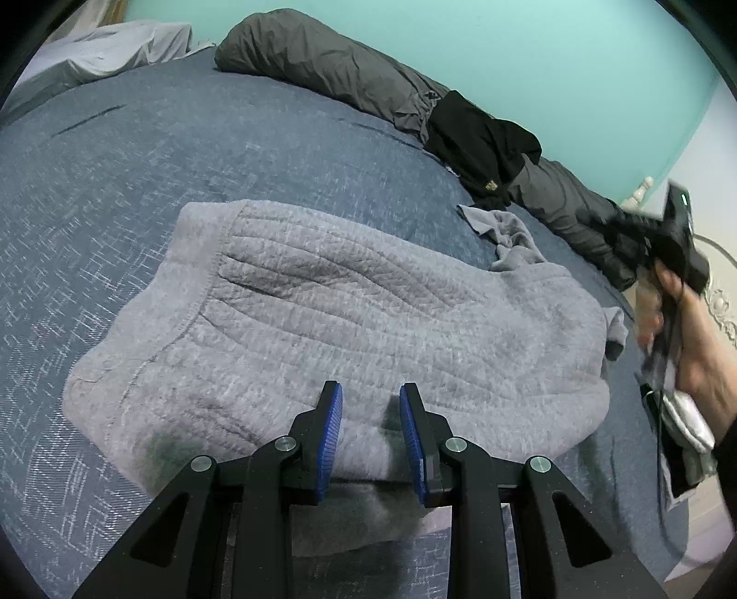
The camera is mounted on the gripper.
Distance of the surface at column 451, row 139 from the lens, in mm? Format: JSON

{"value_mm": 596}

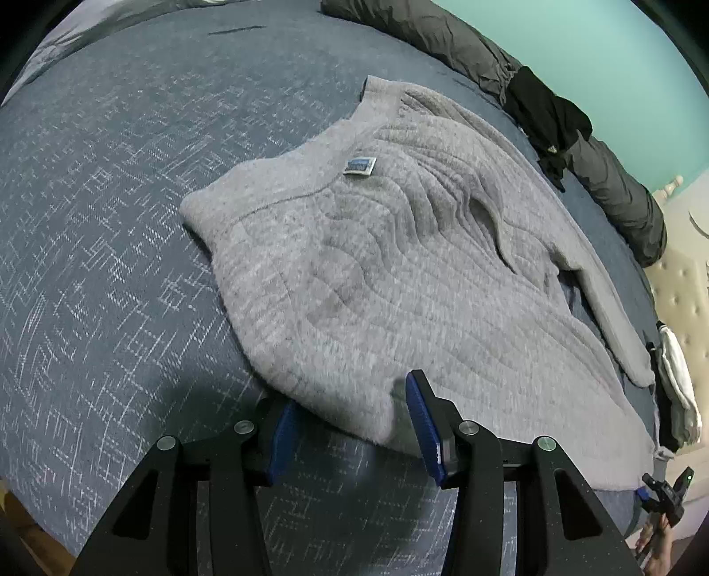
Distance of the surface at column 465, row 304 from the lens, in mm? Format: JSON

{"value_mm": 178}

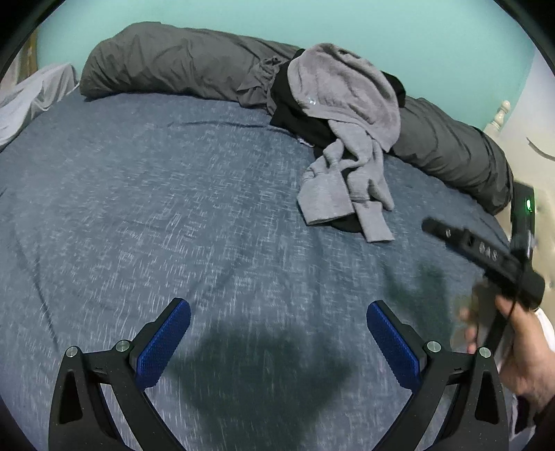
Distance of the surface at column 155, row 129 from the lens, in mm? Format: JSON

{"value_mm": 335}

